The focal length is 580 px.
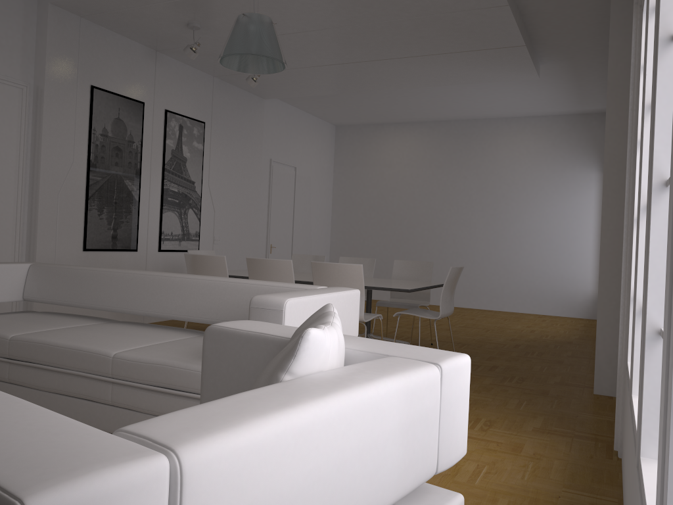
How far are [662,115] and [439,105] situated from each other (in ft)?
28.0

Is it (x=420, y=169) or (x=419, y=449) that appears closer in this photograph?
(x=419, y=449)

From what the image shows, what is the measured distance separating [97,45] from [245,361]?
5760mm

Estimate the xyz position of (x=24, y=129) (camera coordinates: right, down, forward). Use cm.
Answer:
(-306, -108, 571)

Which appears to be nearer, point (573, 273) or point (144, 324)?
point (144, 324)

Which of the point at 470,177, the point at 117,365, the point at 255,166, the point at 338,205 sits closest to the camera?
the point at 117,365

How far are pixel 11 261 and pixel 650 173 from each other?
5.71 meters

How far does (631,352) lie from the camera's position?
2.40 m

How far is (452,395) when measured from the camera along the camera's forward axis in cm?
133

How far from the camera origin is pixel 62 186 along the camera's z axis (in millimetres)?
5972

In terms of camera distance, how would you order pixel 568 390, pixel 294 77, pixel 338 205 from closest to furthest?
pixel 568 390
pixel 294 77
pixel 338 205

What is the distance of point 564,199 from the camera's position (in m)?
10.1

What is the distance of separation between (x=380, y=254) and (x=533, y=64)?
17.6 ft

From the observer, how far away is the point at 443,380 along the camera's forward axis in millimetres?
1297

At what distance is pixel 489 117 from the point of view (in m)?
10.6

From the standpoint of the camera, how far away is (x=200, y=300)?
336 centimetres

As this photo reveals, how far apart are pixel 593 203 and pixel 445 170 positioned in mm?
2650

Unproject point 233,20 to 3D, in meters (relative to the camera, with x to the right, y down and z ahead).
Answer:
(-1.05, -2.26, 5.97)

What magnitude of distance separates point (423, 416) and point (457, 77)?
7040 millimetres

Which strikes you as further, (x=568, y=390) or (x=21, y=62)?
(x=21, y=62)

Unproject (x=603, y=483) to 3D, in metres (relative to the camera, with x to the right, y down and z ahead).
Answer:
(1.28, 1.16, 2.79)

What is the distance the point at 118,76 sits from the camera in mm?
6575

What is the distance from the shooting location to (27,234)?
5.79m
